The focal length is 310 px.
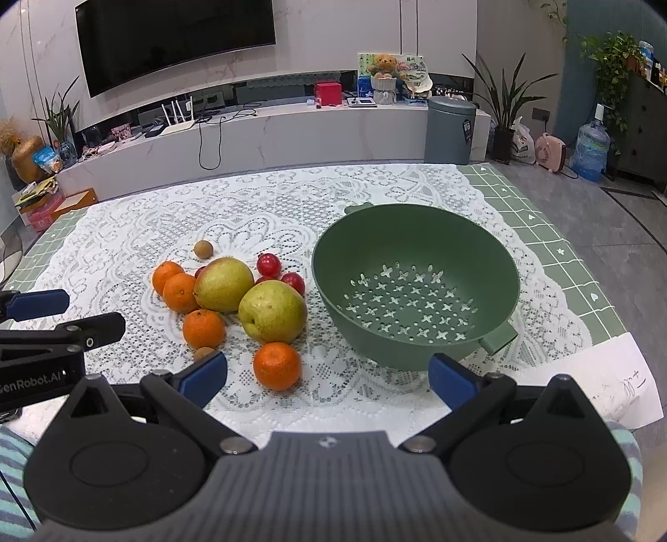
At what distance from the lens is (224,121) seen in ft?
4.744

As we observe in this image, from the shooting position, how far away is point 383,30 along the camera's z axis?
4.361ft

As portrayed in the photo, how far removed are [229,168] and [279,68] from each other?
65.7 centimetres

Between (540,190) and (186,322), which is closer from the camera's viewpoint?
(186,322)

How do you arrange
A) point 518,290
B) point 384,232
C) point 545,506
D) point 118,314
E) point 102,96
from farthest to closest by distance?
1. point 102,96
2. point 384,232
3. point 518,290
4. point 118,314
5. point 545,506

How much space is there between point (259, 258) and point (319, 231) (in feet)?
0.377

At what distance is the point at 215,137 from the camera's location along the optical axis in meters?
1.481

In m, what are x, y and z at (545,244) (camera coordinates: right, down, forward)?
(0.349, -0.058, 0.413)

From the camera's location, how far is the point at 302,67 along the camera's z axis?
58.13 inches

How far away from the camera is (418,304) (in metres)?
0.344

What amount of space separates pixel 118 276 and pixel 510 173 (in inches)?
76.34

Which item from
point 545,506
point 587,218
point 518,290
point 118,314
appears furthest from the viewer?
point 587,218

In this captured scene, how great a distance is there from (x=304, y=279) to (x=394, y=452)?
30.9cm

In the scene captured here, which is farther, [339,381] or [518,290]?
[339,381]

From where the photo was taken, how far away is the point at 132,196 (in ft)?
2.063

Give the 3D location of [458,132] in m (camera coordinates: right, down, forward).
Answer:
(0.631, -0.720, 1.303)

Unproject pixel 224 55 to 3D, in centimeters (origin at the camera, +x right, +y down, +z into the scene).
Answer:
(-58.8, -127.4, 136.1)

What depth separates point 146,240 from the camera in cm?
47.8

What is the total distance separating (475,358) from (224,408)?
0.821 ft

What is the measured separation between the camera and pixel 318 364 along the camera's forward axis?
0.298m

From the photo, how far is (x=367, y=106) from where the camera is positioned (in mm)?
1481

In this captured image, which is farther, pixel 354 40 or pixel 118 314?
pixel 354 40

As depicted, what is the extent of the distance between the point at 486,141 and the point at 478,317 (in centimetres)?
172.9
